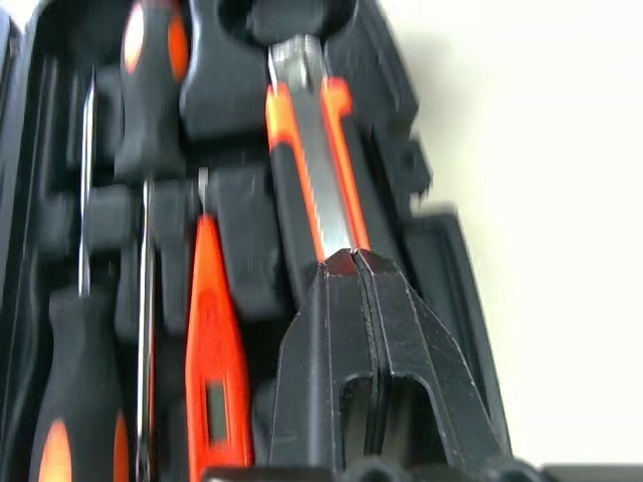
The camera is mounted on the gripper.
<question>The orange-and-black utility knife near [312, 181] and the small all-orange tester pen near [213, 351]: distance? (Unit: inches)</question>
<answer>2.3</answer>
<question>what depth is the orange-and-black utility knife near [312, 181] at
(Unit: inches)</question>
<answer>4.8</answer>
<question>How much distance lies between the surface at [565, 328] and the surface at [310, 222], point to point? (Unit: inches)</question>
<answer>3.6</answer>
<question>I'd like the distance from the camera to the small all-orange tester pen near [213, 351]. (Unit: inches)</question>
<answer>4.4</answer>
